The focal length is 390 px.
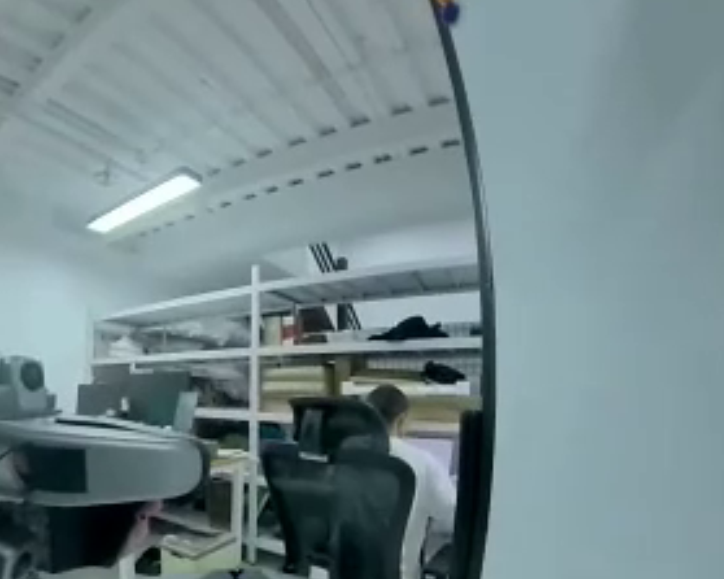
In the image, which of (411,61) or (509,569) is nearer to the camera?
(509,569)

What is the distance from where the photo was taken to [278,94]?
2219 mm

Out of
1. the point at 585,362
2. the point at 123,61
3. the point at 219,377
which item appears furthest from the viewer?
the point at 219,377

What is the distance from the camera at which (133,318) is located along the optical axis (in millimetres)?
2930

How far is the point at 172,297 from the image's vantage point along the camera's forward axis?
3.84m

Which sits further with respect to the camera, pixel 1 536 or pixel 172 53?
pixel 172 53

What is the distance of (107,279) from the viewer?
10.373ft

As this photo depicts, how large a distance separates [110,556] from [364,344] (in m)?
1.97

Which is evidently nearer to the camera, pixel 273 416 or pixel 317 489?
pixel 317 489

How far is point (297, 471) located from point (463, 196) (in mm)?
2321

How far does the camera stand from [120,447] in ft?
0.41

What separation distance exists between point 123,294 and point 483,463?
3.79 m

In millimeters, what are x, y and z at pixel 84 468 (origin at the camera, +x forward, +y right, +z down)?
(115, -106, 68)

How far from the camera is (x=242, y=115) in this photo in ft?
7.68

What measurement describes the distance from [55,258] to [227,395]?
2226 millimetres

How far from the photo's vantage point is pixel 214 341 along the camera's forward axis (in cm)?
400.5

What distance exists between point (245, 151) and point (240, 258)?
101.2 cm

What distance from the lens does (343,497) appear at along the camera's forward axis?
98.3 centimetres

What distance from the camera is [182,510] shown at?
7.757 feet

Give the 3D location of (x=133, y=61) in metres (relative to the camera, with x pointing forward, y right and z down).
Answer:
(1.746, -1.074, -1.258)

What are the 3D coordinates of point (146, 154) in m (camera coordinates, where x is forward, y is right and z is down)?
(2.505, -1.442, -1.027)

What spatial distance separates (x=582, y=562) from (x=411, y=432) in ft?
5.64

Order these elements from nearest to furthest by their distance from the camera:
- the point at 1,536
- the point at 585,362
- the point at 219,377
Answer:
1. the point at 1,536
2. the point at 585,362
3. the point at 219,377
